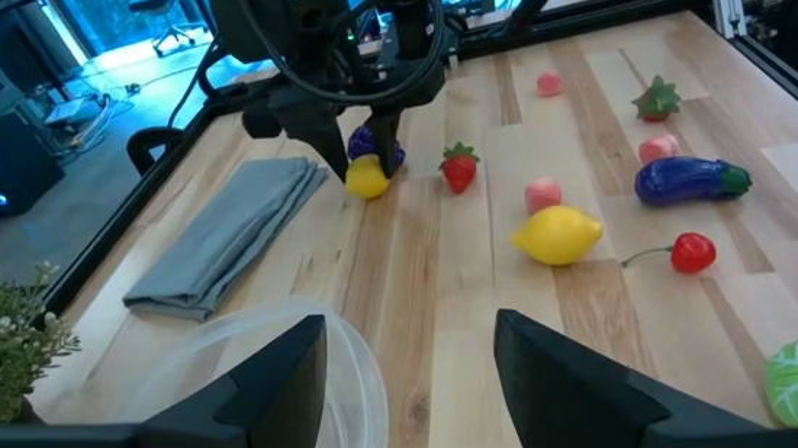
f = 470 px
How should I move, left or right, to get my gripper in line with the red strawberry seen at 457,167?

The red strawberry seen at 457,167? right.

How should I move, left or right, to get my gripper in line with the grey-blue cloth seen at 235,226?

The grey-blue cloth seen at 235,226? left.

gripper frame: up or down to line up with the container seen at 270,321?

It's down in the gripper's frame.

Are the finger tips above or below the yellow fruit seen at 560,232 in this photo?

In the photo, the finger tips are below the yellow fruit seen at 560,232.

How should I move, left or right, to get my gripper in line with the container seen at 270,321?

The container seen at 270,321? left.

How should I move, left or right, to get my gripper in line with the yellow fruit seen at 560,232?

The yellow fruit seen at 560,232? right.

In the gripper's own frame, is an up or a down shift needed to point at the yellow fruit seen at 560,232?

Move the gripper down.

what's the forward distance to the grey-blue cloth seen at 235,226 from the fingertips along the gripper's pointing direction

Still 14.7in.

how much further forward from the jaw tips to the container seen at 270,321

That'd be 10.3in.

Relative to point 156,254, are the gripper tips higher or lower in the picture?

The gripper tips are lower in the picture.

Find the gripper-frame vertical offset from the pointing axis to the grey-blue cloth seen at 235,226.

The gripper should go 3.5in down.

